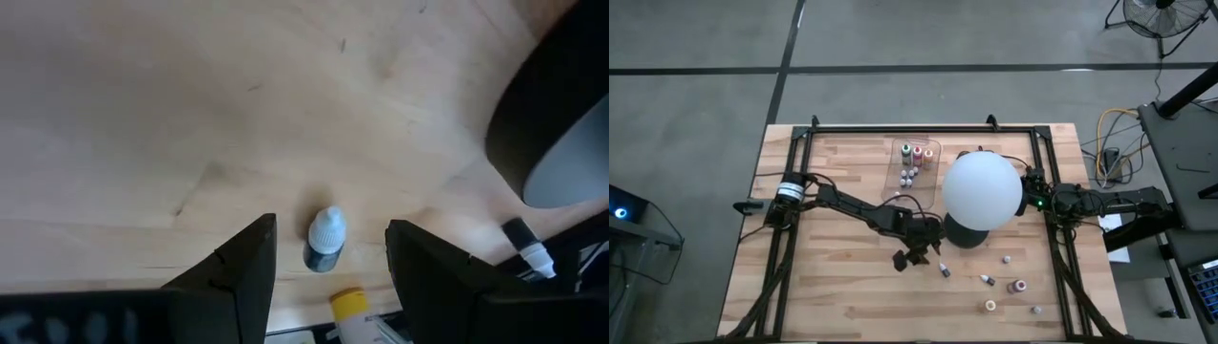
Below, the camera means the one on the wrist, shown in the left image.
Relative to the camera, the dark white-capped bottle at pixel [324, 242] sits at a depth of 0.144 m.
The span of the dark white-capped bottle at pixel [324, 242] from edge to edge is 0.018 m.
